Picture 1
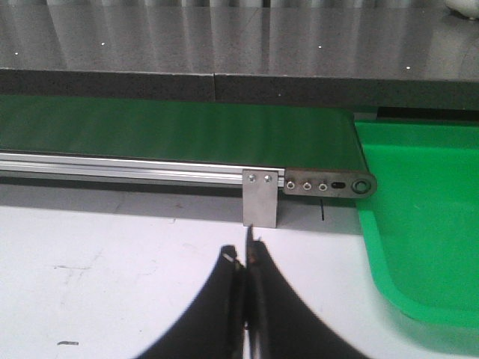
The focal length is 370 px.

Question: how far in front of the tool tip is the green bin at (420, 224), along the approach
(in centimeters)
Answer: About 23.5 cm

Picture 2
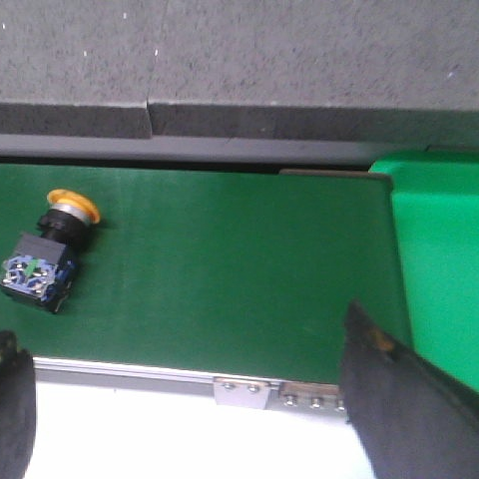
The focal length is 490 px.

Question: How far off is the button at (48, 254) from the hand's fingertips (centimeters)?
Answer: About 19.7 cm

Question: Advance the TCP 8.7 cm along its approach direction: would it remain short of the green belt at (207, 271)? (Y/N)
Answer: Y

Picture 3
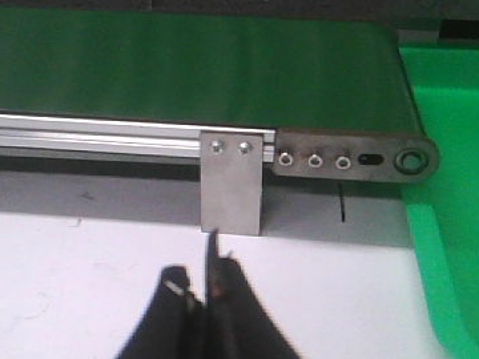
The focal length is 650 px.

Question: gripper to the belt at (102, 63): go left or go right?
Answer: Left

